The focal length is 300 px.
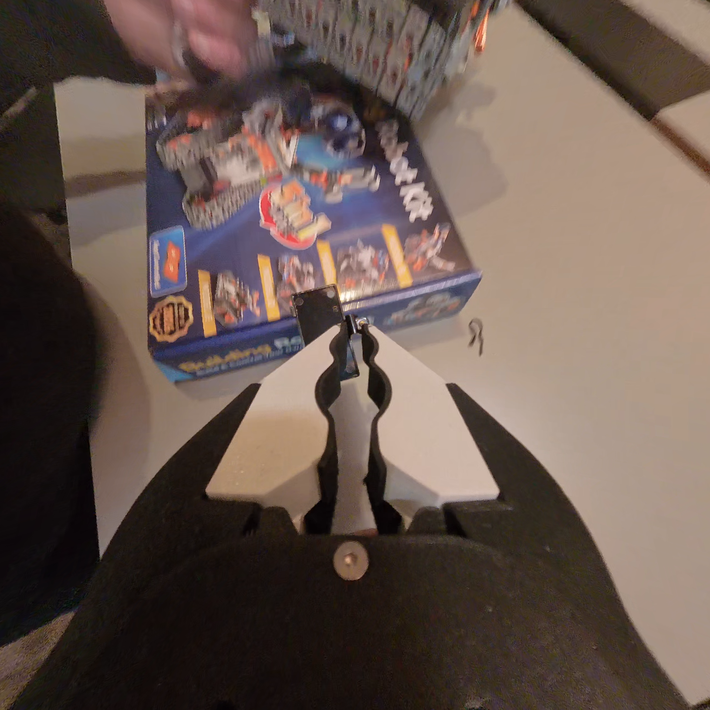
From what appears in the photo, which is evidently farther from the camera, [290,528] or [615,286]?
[615,286]

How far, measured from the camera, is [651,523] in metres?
0.191

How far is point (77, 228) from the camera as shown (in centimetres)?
30.8

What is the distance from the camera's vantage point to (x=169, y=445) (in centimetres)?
23.0

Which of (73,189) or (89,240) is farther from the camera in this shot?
(73,189)

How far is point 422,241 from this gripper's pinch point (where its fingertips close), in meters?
0.095

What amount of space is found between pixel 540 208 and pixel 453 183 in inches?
3.28

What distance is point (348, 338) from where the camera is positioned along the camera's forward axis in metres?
0.145

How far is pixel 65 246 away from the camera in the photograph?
1034mm

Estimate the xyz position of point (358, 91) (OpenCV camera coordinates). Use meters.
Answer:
(0.003, -0.230, 0.259)

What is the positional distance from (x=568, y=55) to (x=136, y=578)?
554mm

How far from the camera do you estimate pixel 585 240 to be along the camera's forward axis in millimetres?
261

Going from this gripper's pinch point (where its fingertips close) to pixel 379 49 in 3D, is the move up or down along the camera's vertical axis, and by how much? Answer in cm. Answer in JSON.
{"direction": "up", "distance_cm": 16.7}

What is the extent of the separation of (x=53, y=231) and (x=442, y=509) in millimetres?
1577

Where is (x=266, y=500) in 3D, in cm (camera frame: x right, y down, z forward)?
(-1.9, 3.0, 6.2)

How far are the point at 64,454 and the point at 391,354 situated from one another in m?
0.248

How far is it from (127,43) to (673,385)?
1.532ft

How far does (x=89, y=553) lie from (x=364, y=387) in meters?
0.246

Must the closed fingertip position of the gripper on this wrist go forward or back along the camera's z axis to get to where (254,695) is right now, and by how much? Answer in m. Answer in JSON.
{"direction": "back", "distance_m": 0.115}

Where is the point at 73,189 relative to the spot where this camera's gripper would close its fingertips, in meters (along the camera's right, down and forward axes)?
(-0.309, -0.167, 0.174)

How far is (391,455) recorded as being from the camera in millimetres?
72

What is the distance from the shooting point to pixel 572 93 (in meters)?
0.318

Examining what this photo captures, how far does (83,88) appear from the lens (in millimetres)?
384

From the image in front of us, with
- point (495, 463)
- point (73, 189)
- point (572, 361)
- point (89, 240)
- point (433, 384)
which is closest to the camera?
point (495, 463)

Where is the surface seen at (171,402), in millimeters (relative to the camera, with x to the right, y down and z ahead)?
(-149, 38, 241)

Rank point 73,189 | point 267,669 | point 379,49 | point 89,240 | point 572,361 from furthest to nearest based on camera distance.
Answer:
point 73,189 > point 89,240 > point 572,361 > point 379,49 > point 267,669
